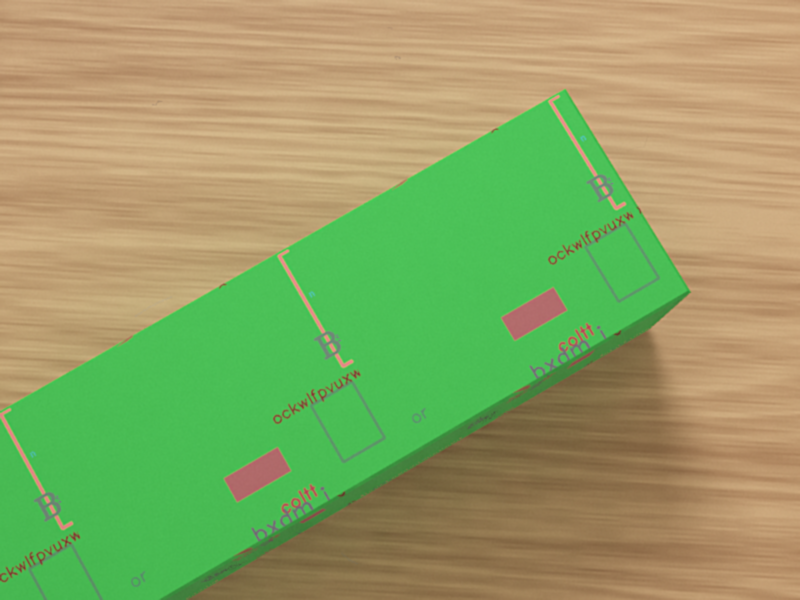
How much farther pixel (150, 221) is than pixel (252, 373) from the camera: 81 mm.
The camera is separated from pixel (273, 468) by 410 mm.
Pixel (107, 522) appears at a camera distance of 408 mm.
